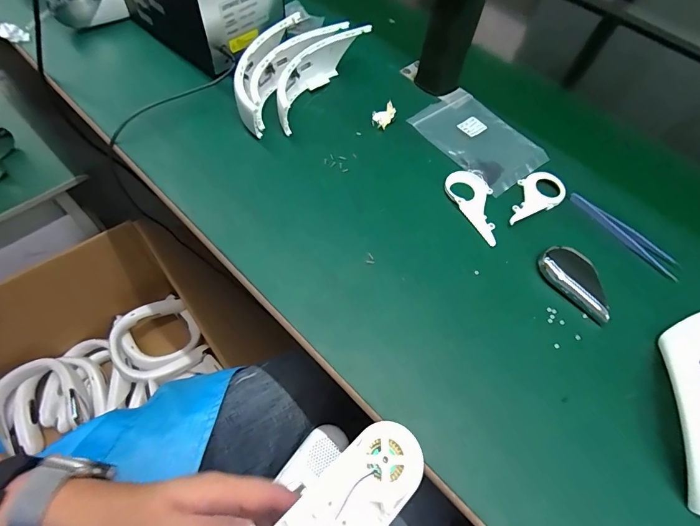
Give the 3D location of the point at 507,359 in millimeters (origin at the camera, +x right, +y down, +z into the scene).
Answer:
(139, 85, 334)

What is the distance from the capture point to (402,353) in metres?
0.333

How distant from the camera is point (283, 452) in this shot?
1.411 ft

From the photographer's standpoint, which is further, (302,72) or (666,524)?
(302,72)

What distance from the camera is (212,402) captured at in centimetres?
43.1

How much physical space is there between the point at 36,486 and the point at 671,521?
455mm

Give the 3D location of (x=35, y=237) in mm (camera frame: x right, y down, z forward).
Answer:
(-888, -71, 1074)

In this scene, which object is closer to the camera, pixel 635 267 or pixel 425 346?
pixel 425 346

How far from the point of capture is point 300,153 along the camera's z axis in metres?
0.439

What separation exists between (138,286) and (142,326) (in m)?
0.143

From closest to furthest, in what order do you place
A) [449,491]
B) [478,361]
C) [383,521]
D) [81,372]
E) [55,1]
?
1. [383,521]
2. [449,491]
3. [478,361]
4. [55,1]
5. [81,372]

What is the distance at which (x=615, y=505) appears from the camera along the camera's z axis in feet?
0.951

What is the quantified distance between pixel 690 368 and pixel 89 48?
0.771 metres

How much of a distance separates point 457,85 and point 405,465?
468mm

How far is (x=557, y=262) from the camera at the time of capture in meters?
0.383

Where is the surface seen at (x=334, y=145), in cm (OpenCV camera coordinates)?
(-1.8, -13.5, 43.9)

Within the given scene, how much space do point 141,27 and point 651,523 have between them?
79.0cm

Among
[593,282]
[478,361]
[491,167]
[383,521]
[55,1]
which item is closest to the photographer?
[383,521]

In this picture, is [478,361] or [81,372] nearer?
[478,361]

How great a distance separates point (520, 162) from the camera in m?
0.445

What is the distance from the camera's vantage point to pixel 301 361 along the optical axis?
489mm

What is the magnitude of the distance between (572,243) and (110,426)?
53.7cm

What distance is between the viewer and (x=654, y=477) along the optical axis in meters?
0.295
